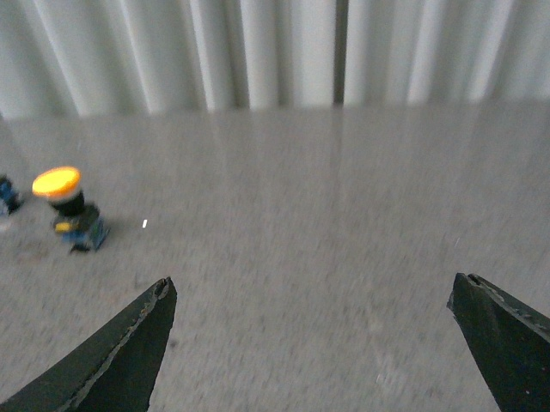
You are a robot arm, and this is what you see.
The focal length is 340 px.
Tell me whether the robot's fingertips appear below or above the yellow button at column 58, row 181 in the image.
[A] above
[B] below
[B]

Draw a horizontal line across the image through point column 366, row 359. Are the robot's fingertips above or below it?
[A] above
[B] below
[A]

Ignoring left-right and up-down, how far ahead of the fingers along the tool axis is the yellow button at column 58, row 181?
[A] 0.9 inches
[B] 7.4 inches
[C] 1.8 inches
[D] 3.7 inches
[B]

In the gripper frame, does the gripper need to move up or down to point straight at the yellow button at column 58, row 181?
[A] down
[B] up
[A]

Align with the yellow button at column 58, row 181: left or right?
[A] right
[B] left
[B]

